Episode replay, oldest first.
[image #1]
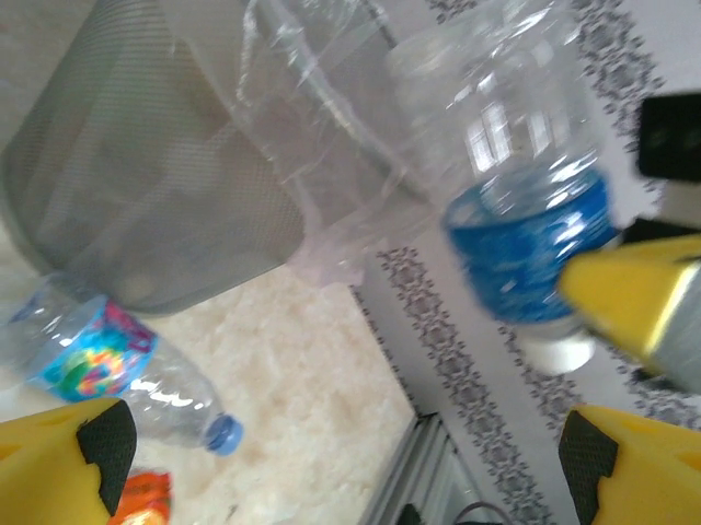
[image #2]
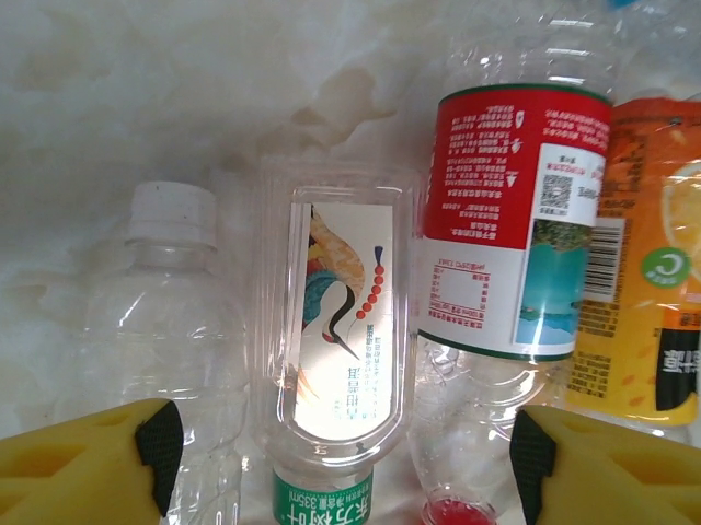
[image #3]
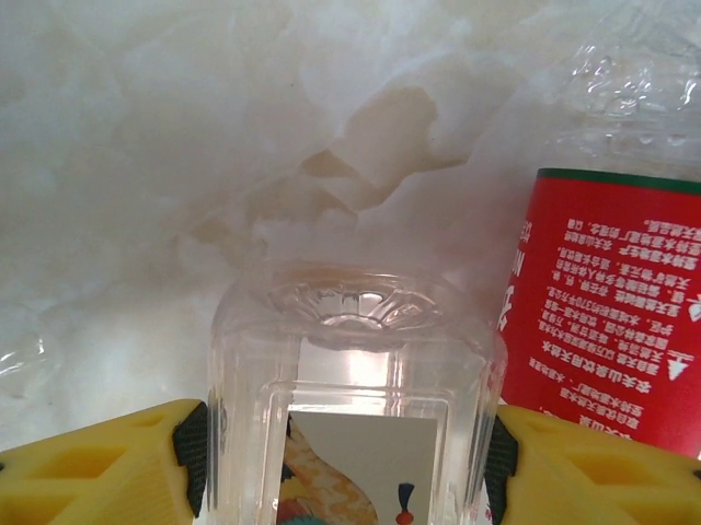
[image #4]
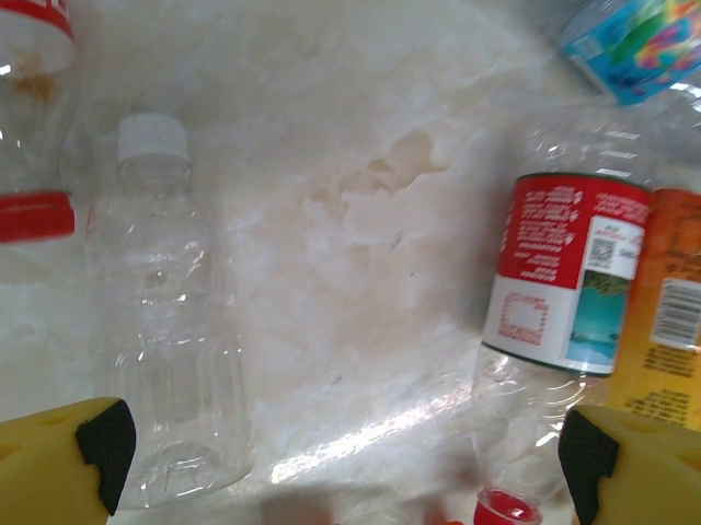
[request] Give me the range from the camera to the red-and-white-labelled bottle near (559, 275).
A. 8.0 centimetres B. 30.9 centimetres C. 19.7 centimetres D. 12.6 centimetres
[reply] C
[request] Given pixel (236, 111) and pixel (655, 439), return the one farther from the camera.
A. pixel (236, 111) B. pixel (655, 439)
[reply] A
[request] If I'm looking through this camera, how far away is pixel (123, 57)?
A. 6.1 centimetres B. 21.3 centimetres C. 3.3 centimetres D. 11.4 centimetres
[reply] B
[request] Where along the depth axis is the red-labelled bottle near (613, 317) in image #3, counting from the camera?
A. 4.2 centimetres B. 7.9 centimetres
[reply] B
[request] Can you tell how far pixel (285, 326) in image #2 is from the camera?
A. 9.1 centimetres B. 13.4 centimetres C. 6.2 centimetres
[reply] B
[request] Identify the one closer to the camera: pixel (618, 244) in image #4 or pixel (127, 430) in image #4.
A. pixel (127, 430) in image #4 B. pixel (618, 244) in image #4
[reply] A
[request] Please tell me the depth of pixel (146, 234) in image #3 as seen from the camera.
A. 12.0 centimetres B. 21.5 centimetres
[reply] A
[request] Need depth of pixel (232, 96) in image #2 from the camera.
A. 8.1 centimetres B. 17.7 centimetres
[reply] B
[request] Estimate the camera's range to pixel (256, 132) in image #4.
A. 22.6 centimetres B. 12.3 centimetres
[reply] A
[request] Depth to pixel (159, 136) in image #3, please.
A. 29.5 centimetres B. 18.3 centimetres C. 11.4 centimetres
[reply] C
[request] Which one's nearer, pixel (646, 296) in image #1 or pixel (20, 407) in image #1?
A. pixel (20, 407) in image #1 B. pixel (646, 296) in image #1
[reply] B
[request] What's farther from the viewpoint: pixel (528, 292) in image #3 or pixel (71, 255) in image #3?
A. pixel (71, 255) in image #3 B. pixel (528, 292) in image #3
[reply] A
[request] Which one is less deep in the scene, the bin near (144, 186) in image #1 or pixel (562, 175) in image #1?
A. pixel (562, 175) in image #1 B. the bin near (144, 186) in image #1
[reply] A
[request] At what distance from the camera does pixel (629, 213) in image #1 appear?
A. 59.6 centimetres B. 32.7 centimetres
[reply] A
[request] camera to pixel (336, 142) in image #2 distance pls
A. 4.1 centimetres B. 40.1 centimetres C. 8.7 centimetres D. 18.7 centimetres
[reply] D
